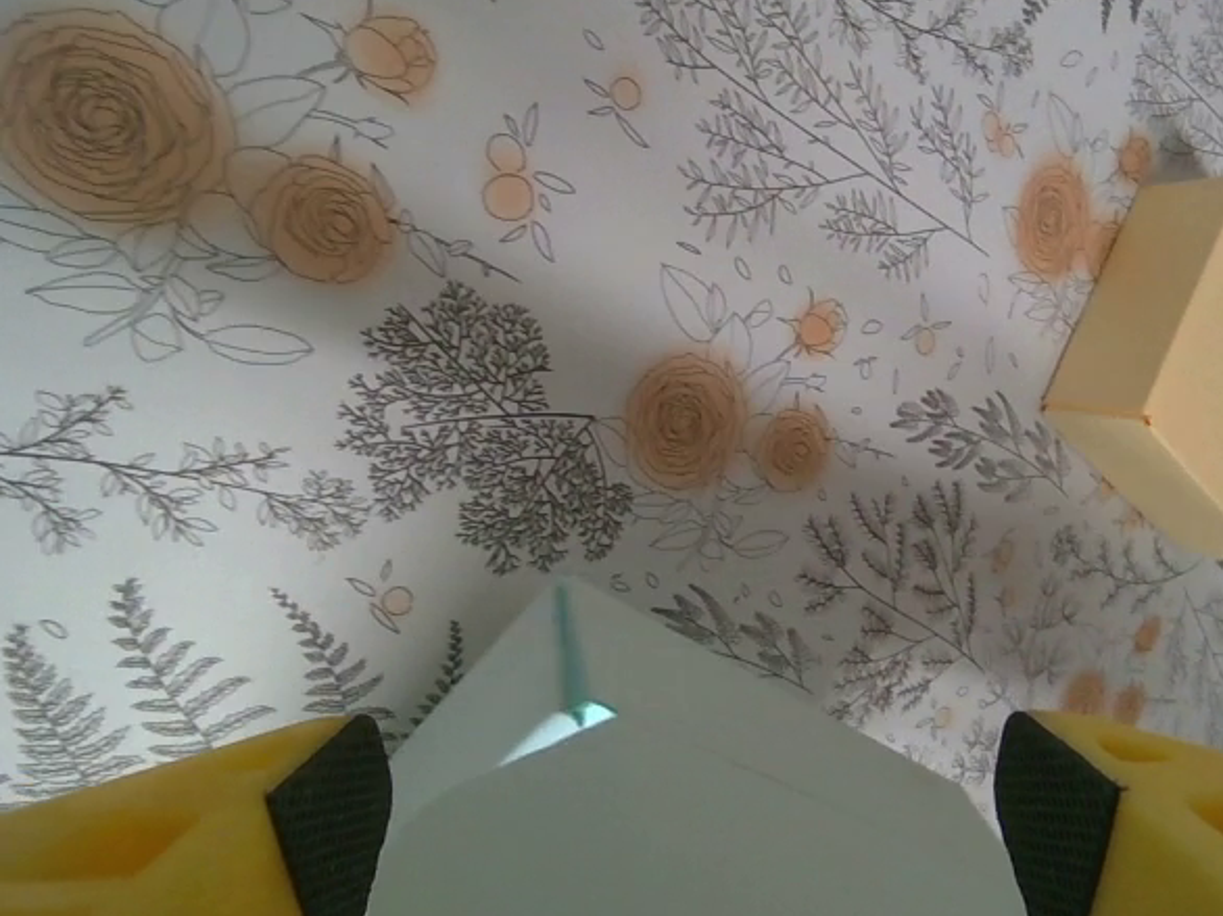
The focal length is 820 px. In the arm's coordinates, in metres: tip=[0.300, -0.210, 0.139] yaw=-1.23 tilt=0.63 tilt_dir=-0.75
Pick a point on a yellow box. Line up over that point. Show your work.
Yellow box: pixel (1201, 370)
Going straight down, the gripper lands at: (408, 523)
Error right in the picture ~ 0.275 m
Error up in the picture ~ 0.027 m
Picture right, in the arm's axes = (cos(yaw), sin(yaw)) = (cos(-1.23), sin(-1.23)) = (0.334, -0.942)
Picture up, in the arm's axes = (-sin(yaw), cos(yaw)) = (0.942, 0.334)
Move = error right * picture right + error up * picture up = 0.275 * (0.334, -0.942) + 0.027 * (0.942, 0.334) = (0.117, -0.250) m
New position = tip + move = (0.300, -0.210) + (0.117, -0.250) = (0.417, -0.460) m
Distance to move = sqrt(0.117**2 + (-0.250)**2) = 0.276 m
Lined up before the move (within 0.02 m)? 0.276 >= 0.02, so no
